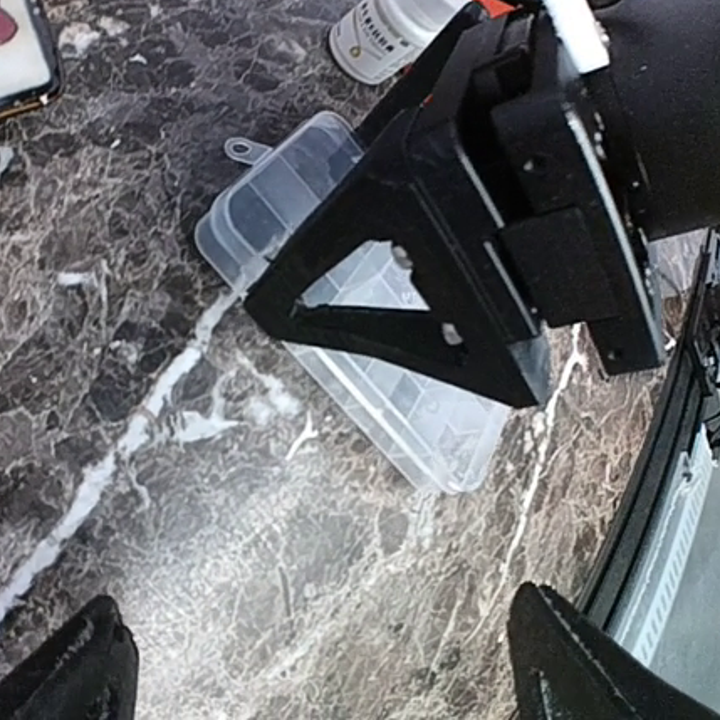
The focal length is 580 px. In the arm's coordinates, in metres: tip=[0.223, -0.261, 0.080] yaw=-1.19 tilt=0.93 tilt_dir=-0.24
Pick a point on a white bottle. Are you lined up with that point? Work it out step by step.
White bottle: at (380, 39)
Where the gripper would land if it went straight down: (170, 574)
Gap right in the picture: about 0.064 m
Gap up in the picture: about 0.195 m
Picture right, in the arm's axes = (cos(yaw), sin(yaw)) = (cos(-1.19), sin(-1.19)) = (0.372, -0.928)
Picture up, in the arm's axes = (-sin(yaw), cos(yaw)) = (0.928, 0.372)
Move = gap right * picture right + gap up * picture up = 0.064 * (0.372, -0.928) + 0.195 * (0.928, 0.372) = (0.205, 0.013) m
New position = tip + move = (0.223, -0.261) + (0.205, 0.013) = (0.428, -0.248) m
Distance to move = sqrt(0.205^2 + 0.013^2) = 0.205 m
Lined up (within 0.02 m)? 0.205 >= 0.02, so no
